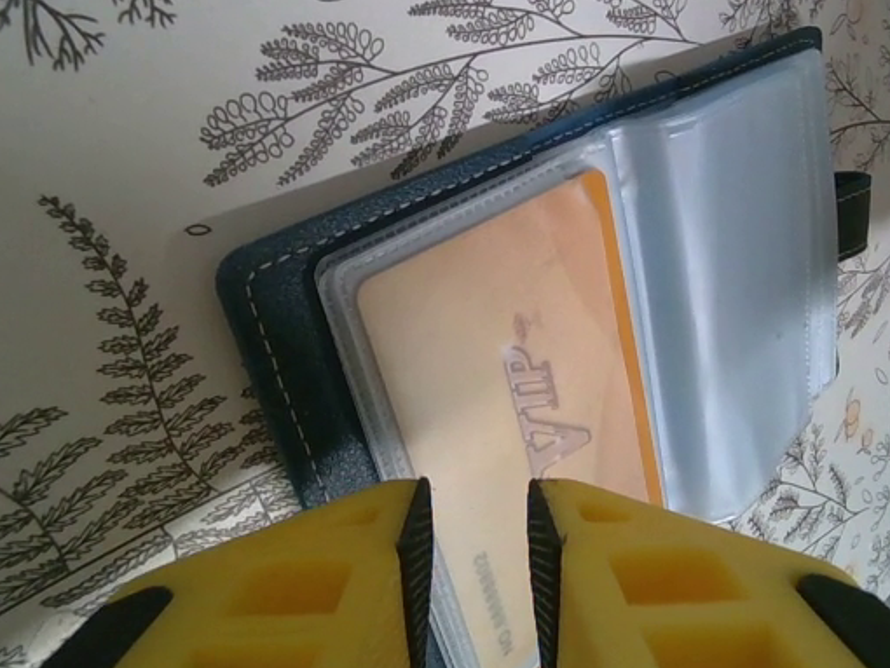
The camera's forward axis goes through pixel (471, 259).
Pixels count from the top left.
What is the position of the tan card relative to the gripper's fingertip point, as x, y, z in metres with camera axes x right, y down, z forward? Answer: [0.003, -0.022, 0.021]
